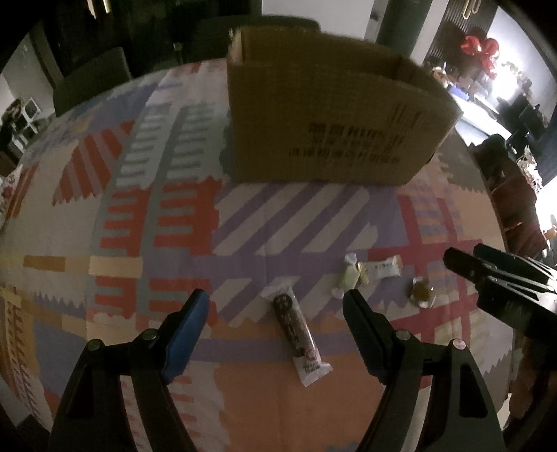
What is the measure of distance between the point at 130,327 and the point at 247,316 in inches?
5.51

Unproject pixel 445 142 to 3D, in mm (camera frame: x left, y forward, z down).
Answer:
(-374, 326, -208)

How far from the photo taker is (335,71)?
115mm

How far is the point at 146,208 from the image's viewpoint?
23.7 centimetres

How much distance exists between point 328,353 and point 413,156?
0.236 meters

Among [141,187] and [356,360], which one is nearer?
[356,360]

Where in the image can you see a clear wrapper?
[296,334]

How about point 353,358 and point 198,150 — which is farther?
point 198,150

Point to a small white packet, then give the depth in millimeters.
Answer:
[384, 269], 214 millimeters

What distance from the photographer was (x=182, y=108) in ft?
1.009

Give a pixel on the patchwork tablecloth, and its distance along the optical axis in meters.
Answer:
(243, 226), 0.234 meters

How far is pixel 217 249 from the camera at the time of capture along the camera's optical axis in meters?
0.223

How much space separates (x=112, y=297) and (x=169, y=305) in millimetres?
83

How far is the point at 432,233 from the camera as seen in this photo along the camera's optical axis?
9.62 inches

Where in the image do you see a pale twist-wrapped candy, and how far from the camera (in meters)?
(350,276), 0.210 meters

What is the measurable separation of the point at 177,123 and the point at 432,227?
42.8 centimetres

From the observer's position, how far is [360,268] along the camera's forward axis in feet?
0.719

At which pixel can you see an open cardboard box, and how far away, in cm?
(331,121), 16.3 cm

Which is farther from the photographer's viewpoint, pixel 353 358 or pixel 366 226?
pixel 366 226

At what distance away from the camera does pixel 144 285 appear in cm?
20.4

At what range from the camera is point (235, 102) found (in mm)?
141

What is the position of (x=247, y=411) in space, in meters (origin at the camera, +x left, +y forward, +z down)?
(0.029, 0.165, 0.181)
